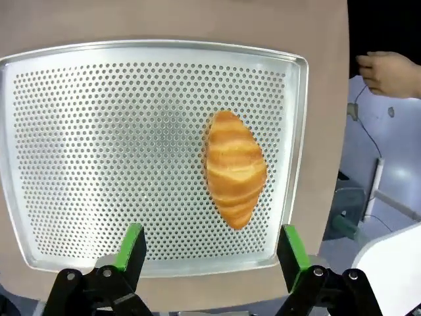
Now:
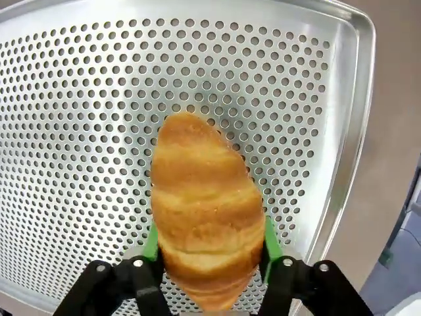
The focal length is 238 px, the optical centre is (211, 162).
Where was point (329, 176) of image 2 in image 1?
[290, 141]
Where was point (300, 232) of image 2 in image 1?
[278, 174]
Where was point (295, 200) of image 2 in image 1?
[273, 155]
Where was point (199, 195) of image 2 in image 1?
[236, 143]
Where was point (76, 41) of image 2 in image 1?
[156, 71]
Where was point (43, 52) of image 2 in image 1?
[132, 75]
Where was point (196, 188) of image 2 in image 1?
[235, 140]
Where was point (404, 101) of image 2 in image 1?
[329, 98]
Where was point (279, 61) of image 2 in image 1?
[261, 85]
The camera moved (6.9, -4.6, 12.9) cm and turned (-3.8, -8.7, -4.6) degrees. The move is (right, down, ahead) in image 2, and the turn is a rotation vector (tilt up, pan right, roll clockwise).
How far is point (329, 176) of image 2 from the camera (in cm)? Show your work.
Match in image 1: (290, 141)
Lens distortion: too large to triangulate
Depth ≈ 14.7 cm
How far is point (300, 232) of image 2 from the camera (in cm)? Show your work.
Match in image 1: (278, 174)
Lens distortion: too large to triangulate
Depth ≈ 16.3 cm
